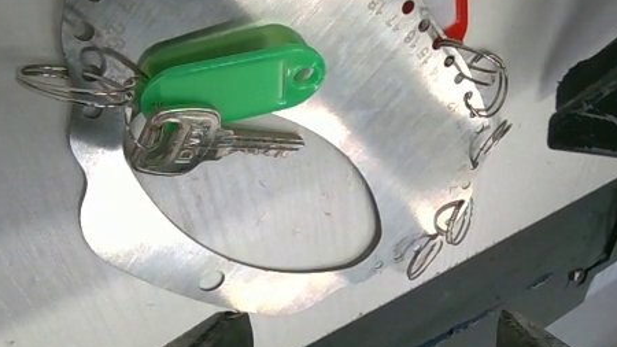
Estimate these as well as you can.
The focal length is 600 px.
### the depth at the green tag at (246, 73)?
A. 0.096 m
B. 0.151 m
B

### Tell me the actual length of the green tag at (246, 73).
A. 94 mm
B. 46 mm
B

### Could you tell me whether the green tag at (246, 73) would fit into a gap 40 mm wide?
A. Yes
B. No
A

